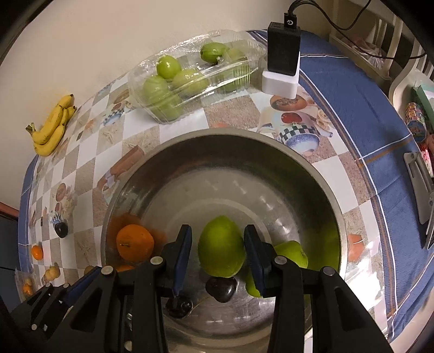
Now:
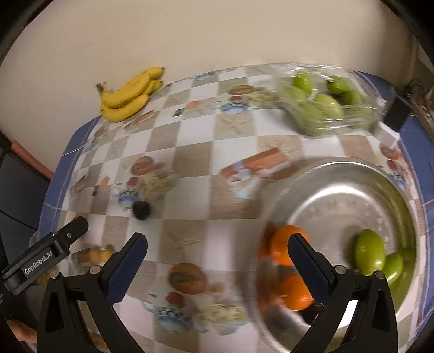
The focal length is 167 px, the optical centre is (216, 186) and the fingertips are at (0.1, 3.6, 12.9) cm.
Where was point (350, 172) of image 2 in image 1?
[201, 147]
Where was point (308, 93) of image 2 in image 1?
[170, 77]
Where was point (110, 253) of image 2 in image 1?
[54, 270]
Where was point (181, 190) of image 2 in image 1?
[79, 207]
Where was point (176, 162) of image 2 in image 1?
[76, 183]
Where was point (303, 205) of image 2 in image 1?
[154, 198]
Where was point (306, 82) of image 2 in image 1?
[167, 65]
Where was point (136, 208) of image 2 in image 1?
[56, 229]
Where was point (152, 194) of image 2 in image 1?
[66, 215]
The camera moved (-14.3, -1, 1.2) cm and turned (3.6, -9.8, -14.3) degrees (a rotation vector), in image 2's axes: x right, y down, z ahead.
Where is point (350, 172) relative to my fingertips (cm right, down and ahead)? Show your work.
Same point in image 1: (201, 147)
Lens distortion: too large to triangulate
Depth ≈ 15.2 cm
Right of the camera ≈ 16.1 cm
Down from the camera ≈ -1.8 cm
Offset = (right, down, depth) - fingertips = (16.1, -1.8, 15.2) - (0.1, 3.6, 12.9) = (16.0, -5.4, 2.3) cm
If I closed now, would that point be between the fingertips? no
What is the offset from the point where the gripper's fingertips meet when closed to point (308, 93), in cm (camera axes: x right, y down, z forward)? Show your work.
Same point in image 1: (170, 77)
Lens distortion: too large to triangulate
Depth ≈ 21.4 cm
Right of the camera ≈ 15.3 cm
Down from the camera ≈ -15.4 cm
Offset = (right, down, depth) - fingertips = (15.3, -15.4, 21.4) - (0.1, 3.6, 12.9) = (15.2, -19.0, 8.5) cm
If I closed now, would that point be between the fingertips? no
